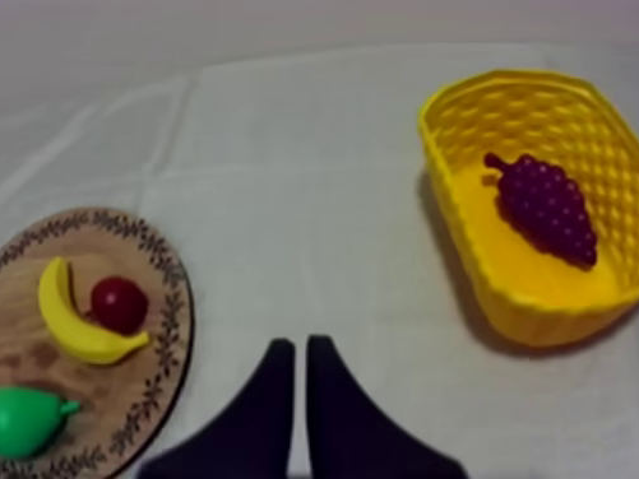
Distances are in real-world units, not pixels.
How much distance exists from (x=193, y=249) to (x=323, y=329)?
151 millimetres

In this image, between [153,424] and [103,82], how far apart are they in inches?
19.81

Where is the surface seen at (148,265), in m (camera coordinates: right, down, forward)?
(-0.159, 0.024, 0.444)

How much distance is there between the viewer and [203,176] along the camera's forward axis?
51.0 centimetres

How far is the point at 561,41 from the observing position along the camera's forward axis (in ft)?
1.860

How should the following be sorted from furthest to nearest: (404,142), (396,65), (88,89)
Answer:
(88,89), (396,65), (404,142)

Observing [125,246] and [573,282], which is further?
[125,246]

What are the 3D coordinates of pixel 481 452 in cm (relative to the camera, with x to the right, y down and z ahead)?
(11.7, 15.5, 32.2)

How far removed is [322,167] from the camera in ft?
1.621

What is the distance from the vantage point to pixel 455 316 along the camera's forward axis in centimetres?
38.7

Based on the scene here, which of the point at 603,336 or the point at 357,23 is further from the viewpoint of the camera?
the point at 357,23

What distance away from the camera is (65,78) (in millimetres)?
636

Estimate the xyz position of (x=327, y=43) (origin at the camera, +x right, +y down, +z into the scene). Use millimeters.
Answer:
(10, -251, 602)

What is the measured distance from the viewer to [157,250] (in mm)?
451

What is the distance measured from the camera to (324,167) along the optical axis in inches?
19.44

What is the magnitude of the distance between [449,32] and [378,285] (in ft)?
1.203

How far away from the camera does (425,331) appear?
1.258ft

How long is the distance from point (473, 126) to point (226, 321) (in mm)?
279

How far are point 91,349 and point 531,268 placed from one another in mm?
379

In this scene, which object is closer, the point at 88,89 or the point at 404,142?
the point at 404,142

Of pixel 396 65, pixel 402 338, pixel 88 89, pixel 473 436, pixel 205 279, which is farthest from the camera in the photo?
pixel 88 89

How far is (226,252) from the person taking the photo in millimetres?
451

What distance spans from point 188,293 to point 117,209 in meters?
0.154
